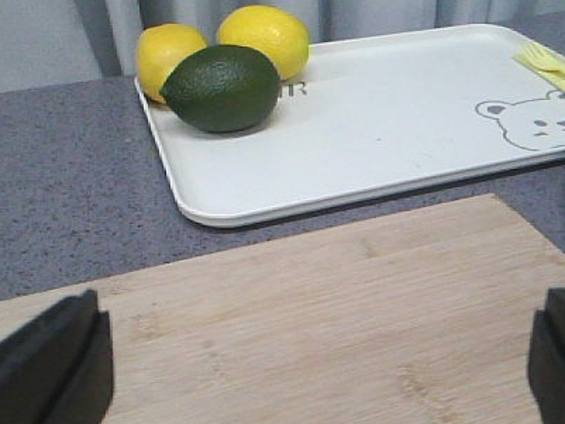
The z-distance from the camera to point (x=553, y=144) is 50 centimetres.
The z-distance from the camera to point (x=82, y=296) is 10 centimetres.
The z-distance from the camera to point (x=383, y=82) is 61 centimetres.
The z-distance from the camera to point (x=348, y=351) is 32 centimetres.
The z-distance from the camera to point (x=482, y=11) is 75 centimetres.
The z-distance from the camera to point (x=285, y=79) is 59 centimetres.
